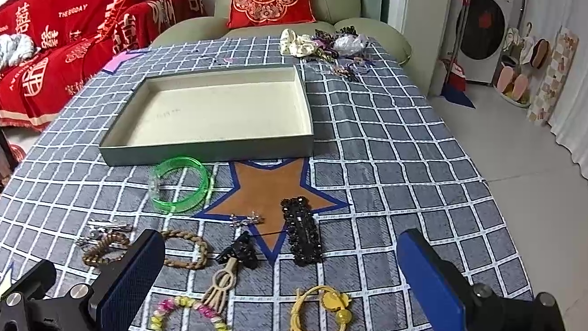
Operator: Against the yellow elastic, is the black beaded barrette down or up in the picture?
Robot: up
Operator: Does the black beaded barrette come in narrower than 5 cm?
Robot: yes
